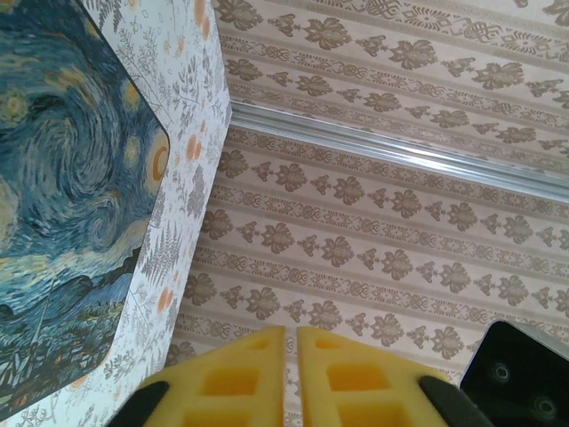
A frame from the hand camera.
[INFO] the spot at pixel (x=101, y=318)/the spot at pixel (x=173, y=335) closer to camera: The spot at pixel (x=101, y=318).
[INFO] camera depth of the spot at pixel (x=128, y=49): 27.4 cm.
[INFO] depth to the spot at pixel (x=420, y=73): 55.9 cm.
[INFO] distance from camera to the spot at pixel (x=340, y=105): 70.5 cm.
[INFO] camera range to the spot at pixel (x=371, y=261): 76.2 cm.
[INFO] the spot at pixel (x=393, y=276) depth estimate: 76.1 cm.
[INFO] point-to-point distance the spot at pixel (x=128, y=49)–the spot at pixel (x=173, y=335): 58.0 cm.
